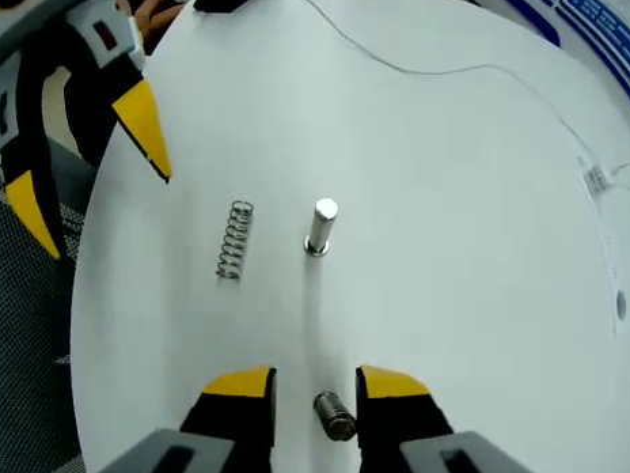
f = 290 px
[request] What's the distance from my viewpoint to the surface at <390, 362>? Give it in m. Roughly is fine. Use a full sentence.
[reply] In camera coordinates, the surface at <390, 362> has a depth of 0.17 m.
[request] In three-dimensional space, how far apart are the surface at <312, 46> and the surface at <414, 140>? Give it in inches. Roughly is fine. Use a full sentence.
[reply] The actual distance between the surface at <312, 46> and the surface at <414, 140> is close to 7 in.
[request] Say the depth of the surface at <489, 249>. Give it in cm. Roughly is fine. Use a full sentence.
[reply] Measured from the camera, the surface at <489, 249> is 21 cm away.
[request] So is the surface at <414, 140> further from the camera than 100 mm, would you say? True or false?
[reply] true
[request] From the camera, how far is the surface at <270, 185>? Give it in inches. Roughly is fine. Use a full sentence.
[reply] Along the camera's viewing axis, the surface at <270, 185> is 8 in out.
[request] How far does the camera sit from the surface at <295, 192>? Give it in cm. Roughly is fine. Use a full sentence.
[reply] The surface at <295, 192> sits 21 cm from the camera.
